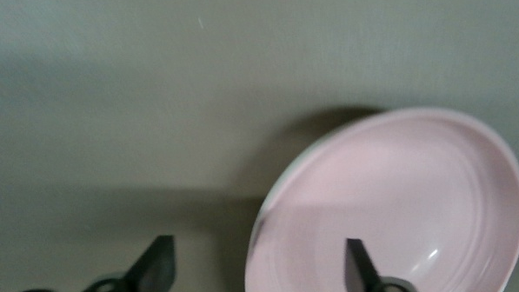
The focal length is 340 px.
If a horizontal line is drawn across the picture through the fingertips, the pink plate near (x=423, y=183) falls above it.
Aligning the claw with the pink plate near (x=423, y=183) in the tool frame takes 0.106 meters to the right and 0.023 meters up.
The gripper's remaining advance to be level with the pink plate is 0.063 meters.
